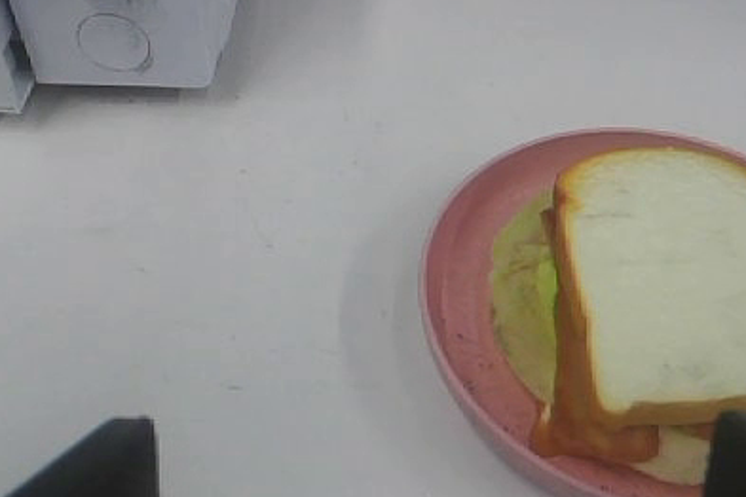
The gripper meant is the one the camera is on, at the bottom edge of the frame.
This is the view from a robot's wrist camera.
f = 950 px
[request] Given the gripper's current pointing direction, how far ahead of the fingertips is the pink plate seen at column 464, row 317?
[reply] 28.1 centimeters.
[request] Straight-line distance, gripper fingertips to the sandwich seen at column 690, row 313?
[reply] 27.8 centimeters.
[request] L/R offset to the pink plate seen at column 464, row 317 from the tips?
[reply] 2.0 centimeters right.
